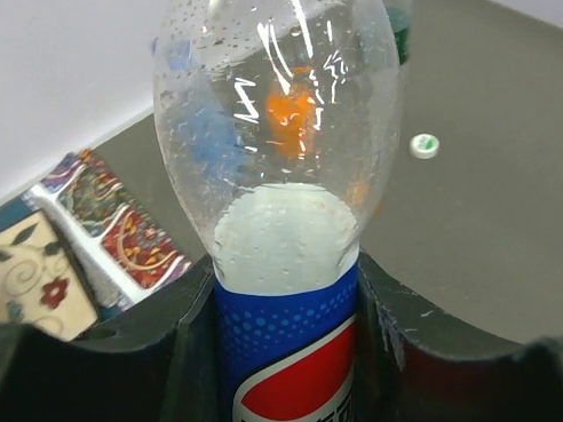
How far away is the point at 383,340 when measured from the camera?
0.077 meters

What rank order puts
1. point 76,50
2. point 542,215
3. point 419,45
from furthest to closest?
point 419,45
point 76,50
point 542,215

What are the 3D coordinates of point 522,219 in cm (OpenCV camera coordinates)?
(26.6, 0.9, 48.9)

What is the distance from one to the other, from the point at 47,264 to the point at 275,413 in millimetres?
522

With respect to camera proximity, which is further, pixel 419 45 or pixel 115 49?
pixel 419 45

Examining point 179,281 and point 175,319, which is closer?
point 175,319

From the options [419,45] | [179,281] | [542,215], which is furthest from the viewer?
[419,45]

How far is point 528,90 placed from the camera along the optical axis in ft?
1.947

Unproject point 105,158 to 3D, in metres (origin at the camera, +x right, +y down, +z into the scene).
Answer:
(-0.258, -0.078, 0.654)

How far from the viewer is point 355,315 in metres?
0.104

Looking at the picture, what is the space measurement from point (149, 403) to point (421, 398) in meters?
0.034

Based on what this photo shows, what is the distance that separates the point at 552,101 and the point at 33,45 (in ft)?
2.236

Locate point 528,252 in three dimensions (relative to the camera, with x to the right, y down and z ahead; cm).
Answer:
(25.9, 4.3, 46.7)

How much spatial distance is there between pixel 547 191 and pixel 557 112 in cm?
13.3

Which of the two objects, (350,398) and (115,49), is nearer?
(350,398)

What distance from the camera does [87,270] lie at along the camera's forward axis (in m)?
0.542

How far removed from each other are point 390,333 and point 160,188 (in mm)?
559

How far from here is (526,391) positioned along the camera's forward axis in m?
0.036

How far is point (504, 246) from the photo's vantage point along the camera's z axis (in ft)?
1.559

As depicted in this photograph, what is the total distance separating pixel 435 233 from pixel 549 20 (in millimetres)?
445

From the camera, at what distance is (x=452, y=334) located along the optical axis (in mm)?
73

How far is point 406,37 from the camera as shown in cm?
54.9

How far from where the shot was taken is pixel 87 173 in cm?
62.4
